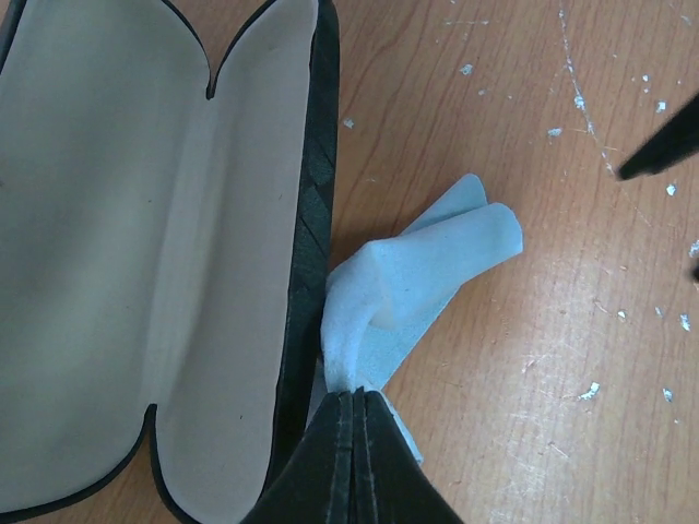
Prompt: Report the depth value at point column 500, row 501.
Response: 143 millimeters.

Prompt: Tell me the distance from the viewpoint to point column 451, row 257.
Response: 144 millimeters.

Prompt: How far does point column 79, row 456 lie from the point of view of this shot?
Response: 121 millimeters.

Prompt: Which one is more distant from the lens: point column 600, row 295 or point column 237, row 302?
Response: Point column 600, row 295.

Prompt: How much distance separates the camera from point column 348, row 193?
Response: 164 millimeters.

